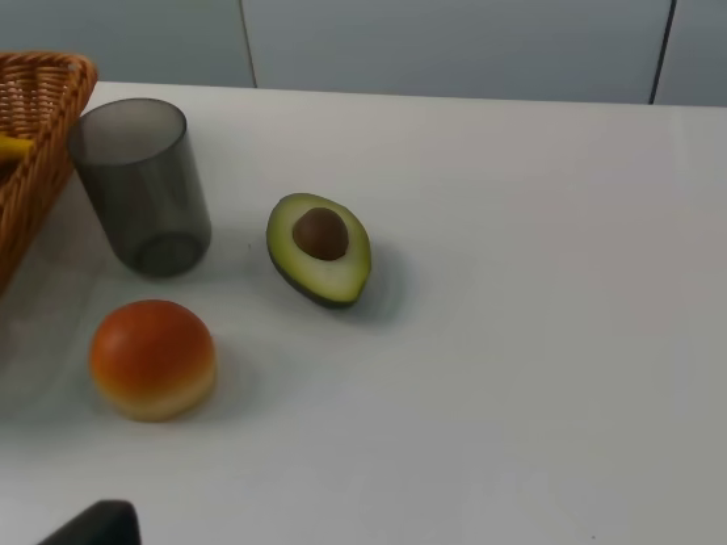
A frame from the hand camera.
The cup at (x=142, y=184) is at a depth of 36.0 cm.
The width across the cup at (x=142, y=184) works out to 4.9 cm.
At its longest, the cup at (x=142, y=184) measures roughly 8.7 cm.
